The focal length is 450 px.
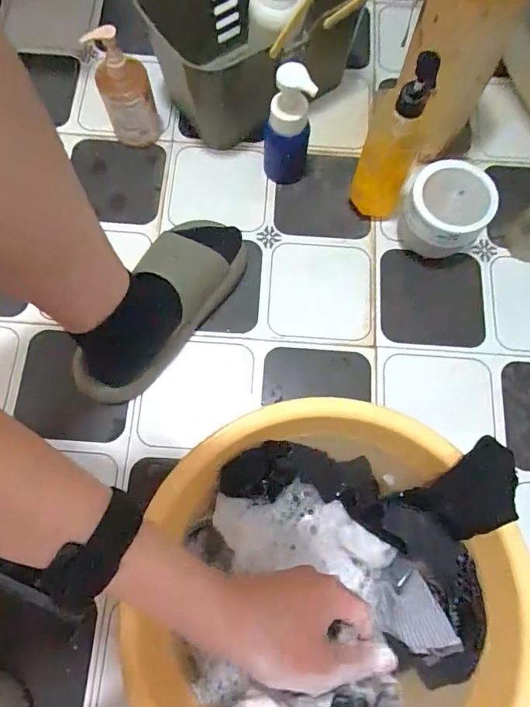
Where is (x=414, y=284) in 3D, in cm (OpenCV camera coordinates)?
(20.6, -9.5, 62.3)

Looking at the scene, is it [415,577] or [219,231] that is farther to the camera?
[219,231]

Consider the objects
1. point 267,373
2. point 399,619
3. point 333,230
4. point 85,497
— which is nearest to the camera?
point 85,497

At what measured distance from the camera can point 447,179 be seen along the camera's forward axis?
1.755ft

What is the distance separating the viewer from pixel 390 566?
0.439 m

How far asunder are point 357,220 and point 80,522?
531 millimetres

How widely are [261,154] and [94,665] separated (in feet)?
2.150

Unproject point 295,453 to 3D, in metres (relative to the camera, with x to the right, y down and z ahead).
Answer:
(0.032, 0.103, 0.469)

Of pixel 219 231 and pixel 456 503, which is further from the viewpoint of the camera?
pixel 219 231

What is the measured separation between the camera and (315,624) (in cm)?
31.2

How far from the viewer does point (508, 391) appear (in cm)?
57.3

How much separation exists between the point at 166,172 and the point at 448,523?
1.928ft

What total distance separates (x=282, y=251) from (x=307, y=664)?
1.535 feet

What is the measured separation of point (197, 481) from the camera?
437 millimetres

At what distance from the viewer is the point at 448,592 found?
0.430 meters

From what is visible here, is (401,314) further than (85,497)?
Yes

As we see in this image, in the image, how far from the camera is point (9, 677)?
1.508 ft

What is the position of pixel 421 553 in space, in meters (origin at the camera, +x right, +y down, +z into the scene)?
(0.153, 0.195, 0.442)

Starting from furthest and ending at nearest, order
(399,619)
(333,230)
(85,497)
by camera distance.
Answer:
(333,230)
(399,619)
(85,497)

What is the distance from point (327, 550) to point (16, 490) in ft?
0.964

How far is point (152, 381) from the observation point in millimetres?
555

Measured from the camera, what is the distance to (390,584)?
0.428 meters

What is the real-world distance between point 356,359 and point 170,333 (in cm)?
23.7
